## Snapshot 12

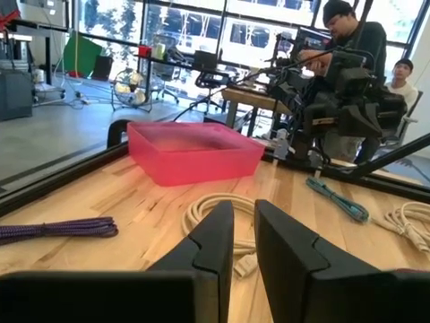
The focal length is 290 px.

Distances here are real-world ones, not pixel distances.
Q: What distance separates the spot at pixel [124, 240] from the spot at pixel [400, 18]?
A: 5.021 m
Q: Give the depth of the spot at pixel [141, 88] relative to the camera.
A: 4.655 m
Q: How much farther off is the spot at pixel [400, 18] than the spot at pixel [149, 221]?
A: 3.611 m
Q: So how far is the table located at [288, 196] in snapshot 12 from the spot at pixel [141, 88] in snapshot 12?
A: 4.459 m
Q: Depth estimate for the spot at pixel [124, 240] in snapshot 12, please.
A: 0.368 m
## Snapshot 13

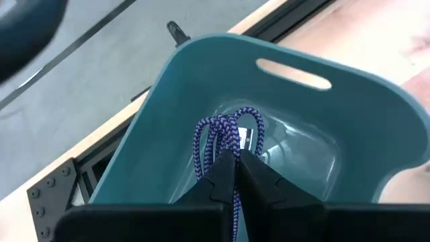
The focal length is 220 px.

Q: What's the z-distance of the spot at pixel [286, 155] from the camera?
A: 0.179 m
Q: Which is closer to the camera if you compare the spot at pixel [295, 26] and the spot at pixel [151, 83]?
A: The spot at pixel [295, 26]
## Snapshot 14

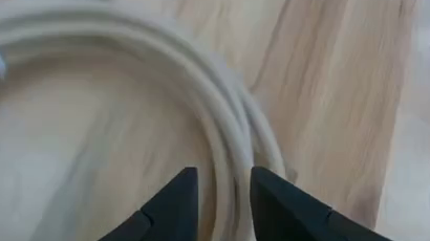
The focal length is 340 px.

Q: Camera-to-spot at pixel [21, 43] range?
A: 0.122 m
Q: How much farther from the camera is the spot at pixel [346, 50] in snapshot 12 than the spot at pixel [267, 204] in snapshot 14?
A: 0.520 m
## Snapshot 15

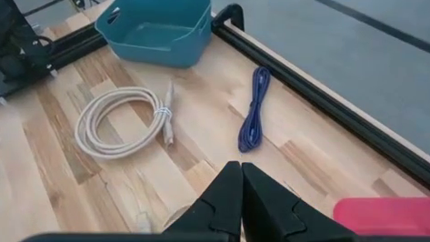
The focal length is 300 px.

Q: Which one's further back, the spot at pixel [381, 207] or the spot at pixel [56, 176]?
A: The spot at pixel [56, 176]
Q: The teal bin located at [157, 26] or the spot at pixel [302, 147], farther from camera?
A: The teal bin located at [157, 26]
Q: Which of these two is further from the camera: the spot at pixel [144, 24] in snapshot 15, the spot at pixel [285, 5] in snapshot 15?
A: The spot at pixel [285, 5] in snapshot 15
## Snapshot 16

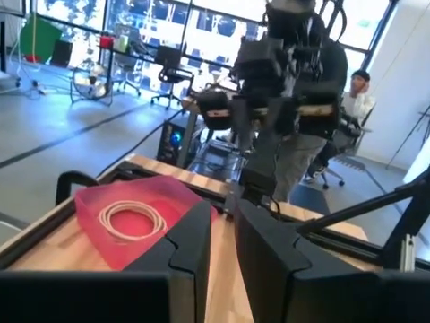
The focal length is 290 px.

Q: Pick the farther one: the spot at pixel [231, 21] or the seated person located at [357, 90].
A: The spot at pixel [231, 21]
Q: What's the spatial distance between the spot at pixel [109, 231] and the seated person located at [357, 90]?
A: 3.276 m
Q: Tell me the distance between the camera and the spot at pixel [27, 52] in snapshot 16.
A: 4.252 m
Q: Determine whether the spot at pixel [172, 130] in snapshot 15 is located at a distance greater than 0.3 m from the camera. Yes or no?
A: Yes
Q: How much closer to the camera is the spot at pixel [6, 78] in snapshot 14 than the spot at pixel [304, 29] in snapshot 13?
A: 0.084 m
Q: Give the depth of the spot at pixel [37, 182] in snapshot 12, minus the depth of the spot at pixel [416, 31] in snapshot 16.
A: -3.586 m
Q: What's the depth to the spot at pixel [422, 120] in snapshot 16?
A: 4.348 m
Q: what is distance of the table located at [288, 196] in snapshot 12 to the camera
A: 0.575 m
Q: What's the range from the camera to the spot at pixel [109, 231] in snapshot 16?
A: 0.554 m
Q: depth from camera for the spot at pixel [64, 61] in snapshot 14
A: 0.131 m
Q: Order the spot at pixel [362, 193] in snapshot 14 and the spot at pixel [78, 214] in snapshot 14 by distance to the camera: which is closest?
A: The spot at pixel [78, 214] in snapshot 14
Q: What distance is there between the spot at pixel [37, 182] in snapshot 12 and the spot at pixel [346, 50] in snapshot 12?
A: 0.628 m
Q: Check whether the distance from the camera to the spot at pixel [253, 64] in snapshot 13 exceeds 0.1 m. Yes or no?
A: Yes
